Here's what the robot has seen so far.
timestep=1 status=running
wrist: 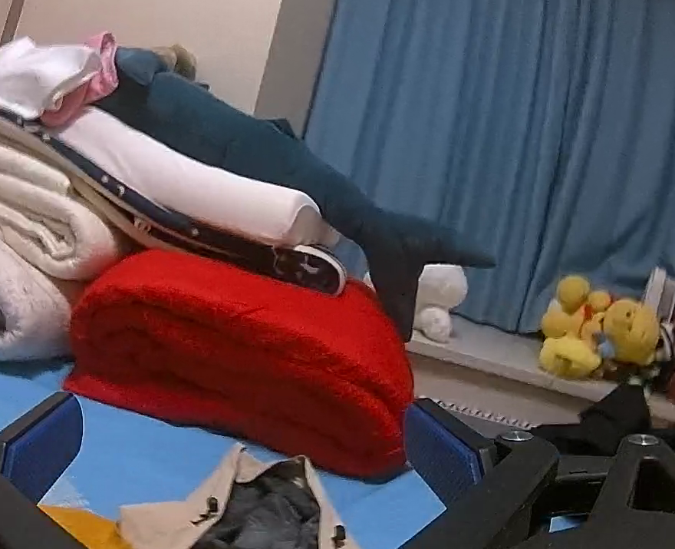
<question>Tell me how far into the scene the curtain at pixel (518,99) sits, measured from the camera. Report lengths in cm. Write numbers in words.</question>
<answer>One hundred ninety-six centimetres.</answer>
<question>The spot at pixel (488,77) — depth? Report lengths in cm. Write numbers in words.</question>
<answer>One hundred ninety-seven centimetres.</answer>
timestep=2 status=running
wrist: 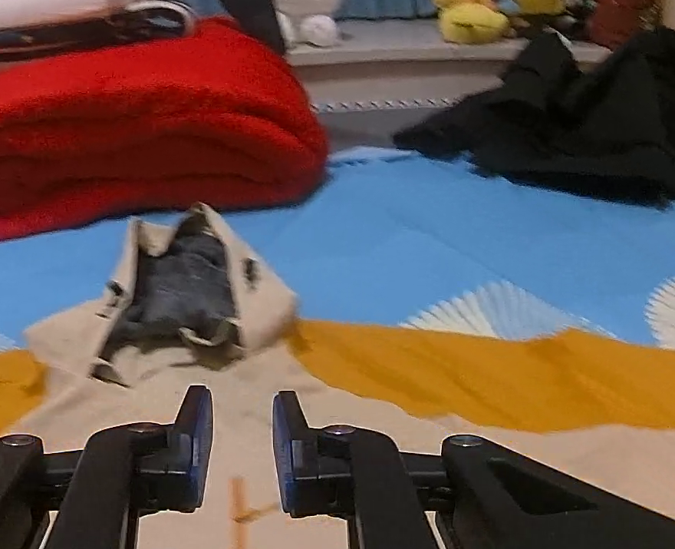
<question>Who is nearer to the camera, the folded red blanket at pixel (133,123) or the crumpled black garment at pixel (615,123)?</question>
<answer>The folded red blanket.</answer>
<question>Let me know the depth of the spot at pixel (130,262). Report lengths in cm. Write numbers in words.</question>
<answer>Sixty centimetres.</answer>
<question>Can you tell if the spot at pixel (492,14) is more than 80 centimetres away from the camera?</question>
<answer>Yes.</answer>
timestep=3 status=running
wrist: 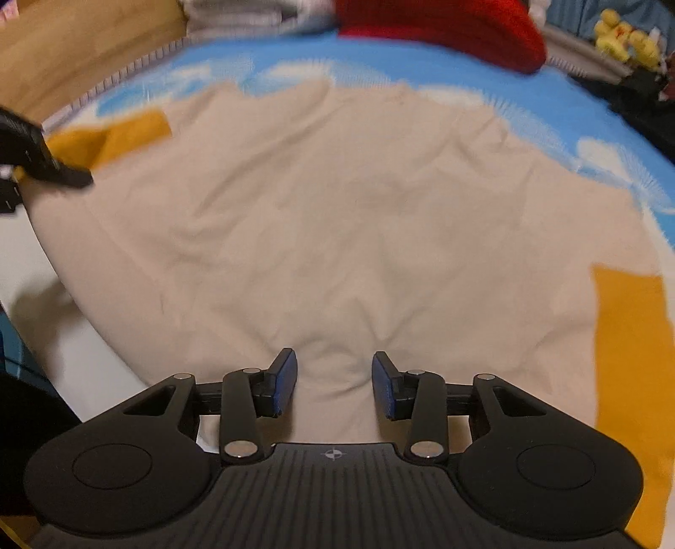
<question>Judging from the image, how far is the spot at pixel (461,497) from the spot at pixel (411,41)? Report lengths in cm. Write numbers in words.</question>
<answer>Ninety-four centimetres.</answer>
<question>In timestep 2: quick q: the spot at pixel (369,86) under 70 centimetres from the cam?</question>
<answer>No.</answer>
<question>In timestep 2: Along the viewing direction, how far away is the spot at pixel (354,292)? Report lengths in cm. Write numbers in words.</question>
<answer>Sixty-three centimetres.</answer>
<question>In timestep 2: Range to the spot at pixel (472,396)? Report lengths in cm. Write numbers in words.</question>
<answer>Forty-seven centimetres.</answer>
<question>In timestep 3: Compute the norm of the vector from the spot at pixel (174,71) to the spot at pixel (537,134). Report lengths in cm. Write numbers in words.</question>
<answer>Eighty-six centimetres.</answer>
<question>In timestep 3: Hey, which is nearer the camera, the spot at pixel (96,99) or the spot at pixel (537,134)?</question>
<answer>The spot at pixel (537,134).</answer>
